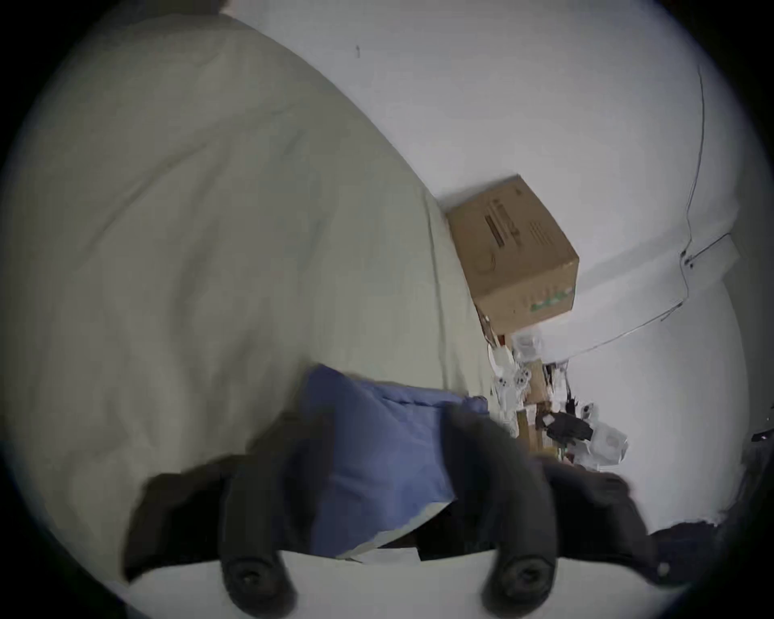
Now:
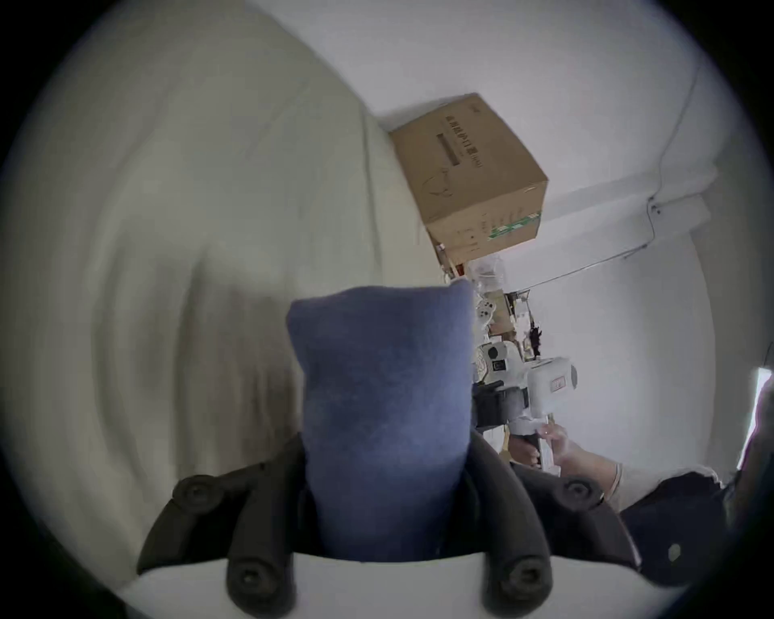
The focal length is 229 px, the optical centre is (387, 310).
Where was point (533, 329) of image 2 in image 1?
[570, 400]
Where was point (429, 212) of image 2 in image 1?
[478, 288]
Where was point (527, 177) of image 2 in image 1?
[560, 258]
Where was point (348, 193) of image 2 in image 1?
[424, 280]
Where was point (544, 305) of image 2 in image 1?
[582, 377]
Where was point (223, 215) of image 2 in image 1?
[367, 298]
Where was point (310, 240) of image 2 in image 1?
[406, 317]
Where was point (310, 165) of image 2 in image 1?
[402, 260]
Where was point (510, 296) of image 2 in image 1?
[549, 367]
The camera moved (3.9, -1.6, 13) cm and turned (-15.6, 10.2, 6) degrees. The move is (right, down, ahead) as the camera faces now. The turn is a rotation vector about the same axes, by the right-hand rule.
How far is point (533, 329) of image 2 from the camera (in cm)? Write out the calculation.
Match in image 1: (570, 400)
Lens distortion: too large to triangulate
Depth ≈ 246.2 cm
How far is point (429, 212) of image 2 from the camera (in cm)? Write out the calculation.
Match in image 1: (478, 288)
Lens distortion: small
Corrected for the turn = (478, 288) rotated by (15.6, -10.2, -6) degrees = (432, 217)
Disparity in y = 217 − 212 = 5 px, too small to triangulate
Depth ≈ 78.4 cm
